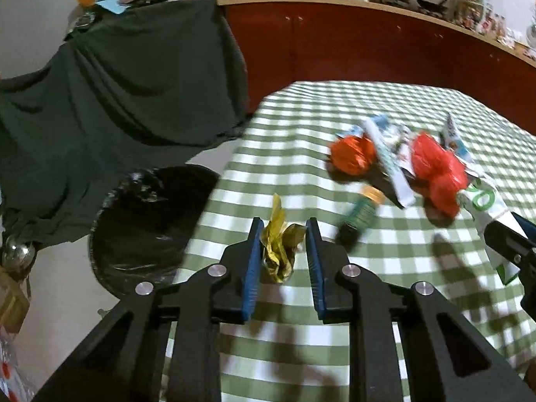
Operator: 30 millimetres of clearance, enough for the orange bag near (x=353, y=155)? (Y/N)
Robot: N
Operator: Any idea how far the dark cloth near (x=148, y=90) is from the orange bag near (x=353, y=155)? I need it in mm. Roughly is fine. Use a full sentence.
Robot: Between the dark cloth near (x=148, y=90) and the orange bag near (x=353, y=155), the distance is 1252 millimetres.
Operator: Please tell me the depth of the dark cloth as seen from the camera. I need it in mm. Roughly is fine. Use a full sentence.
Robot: The distance from the camera to the dark cloth comes out to 1095 millimetres.
